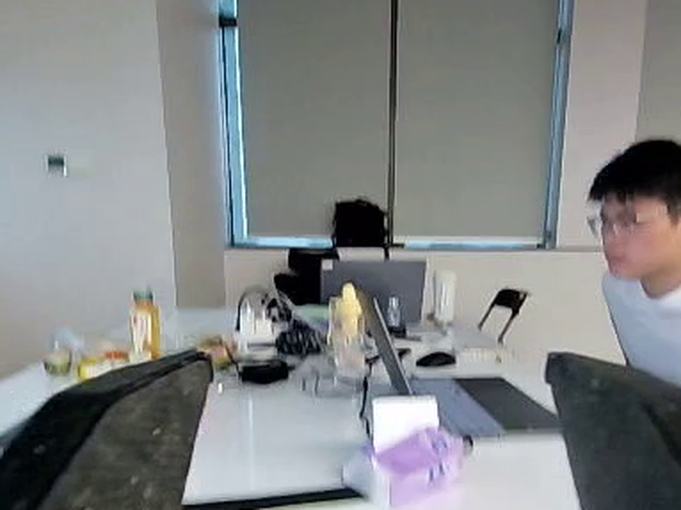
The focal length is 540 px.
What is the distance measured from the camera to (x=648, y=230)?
2.775 ft

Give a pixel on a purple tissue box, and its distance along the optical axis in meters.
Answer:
(406, 464), 0.585 meters

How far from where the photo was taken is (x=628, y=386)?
7.0cm

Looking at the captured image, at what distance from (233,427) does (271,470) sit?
0.18 meters

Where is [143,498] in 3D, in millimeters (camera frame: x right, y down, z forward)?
(-28, 34, 75)

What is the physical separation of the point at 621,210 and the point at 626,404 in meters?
0.91

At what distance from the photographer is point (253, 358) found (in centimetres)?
121.8

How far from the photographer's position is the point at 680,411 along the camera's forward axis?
0.06 metres

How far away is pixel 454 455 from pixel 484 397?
1.158 feet

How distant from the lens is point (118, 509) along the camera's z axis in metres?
0.07

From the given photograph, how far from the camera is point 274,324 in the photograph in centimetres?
143.1

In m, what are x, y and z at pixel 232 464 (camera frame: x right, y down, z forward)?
(-0.144, 0.278, 0.701)

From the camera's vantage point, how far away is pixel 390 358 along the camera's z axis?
2.541 feet

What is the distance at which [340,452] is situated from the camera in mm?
731
